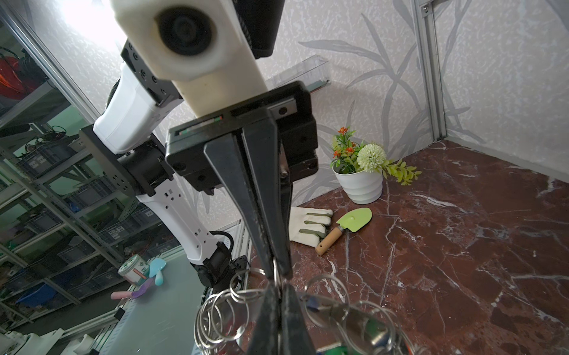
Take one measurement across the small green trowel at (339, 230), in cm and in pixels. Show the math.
Physical size ≈ 18.7 cm
Edges: (315, 248), (369, 209)
Size in the image = √((369 − 315)² + (248 − 209)²) = 67 px
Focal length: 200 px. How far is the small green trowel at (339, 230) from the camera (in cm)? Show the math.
Depth = focal length × physical size / size in the image = 200 × 18.7 / 67 = 55.8 cm
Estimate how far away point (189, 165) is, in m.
0.131
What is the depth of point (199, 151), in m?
0.125
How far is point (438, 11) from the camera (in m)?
0.533
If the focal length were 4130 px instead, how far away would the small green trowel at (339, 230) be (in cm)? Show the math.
Depth = focal length × physical size / size in the image = 4130 × 18.7 / 67 = 1152.7 cm
